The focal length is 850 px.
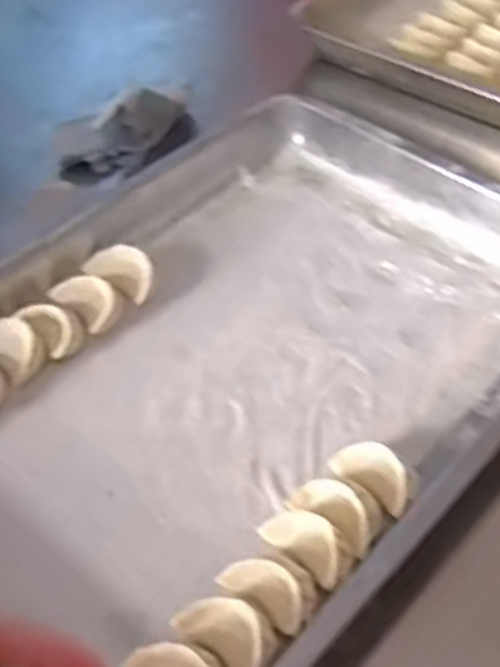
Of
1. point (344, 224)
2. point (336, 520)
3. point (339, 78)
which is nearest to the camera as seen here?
point (336, 520)

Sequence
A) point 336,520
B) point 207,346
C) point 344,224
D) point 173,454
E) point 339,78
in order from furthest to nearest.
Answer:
point 339,78, point 344,224, point 207,346, point 173,454, point 336,520

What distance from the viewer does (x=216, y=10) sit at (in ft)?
4.095

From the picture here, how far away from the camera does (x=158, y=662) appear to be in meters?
0.427

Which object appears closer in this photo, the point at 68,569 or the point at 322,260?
the point at 68,569

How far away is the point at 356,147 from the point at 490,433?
0.325 m

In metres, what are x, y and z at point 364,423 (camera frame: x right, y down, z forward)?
(0.075, 0.059, 0.554)

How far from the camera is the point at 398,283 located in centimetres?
63.7

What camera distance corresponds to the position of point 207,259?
25.94 inches

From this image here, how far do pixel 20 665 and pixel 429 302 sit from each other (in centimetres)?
39.9

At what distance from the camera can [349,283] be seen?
640mm

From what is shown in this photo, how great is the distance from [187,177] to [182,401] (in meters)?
0.222

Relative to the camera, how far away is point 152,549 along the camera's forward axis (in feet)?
1.642

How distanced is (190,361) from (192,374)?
0.012 m

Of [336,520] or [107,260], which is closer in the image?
[336,520]

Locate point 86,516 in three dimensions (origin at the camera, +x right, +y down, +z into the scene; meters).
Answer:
(-0.097, 0.109, 0.516)

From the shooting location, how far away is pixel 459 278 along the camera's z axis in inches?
25.18

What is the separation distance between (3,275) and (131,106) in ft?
0.646

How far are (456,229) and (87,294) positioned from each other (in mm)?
291

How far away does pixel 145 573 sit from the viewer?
0.489 meters

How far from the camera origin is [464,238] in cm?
66.4

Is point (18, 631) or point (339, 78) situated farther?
point (339, 78)

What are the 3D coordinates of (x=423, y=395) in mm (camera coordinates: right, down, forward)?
(116, 41, 566)
